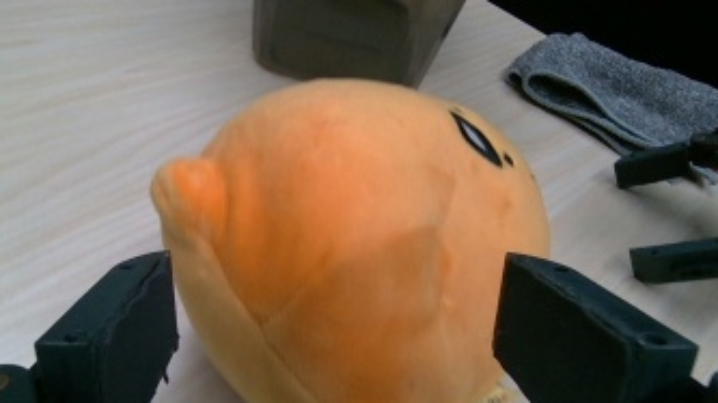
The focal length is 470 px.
[request] Does the plush stretch wider than 26 cm?
[reply] No
[request] closer to camera: the plush or the grey cloth?
[reply] The plush
[request] Distance, the plush at pixel (350, 207) to the grey cloth at pixel (639, 104)?
[reply] 38.0 cm
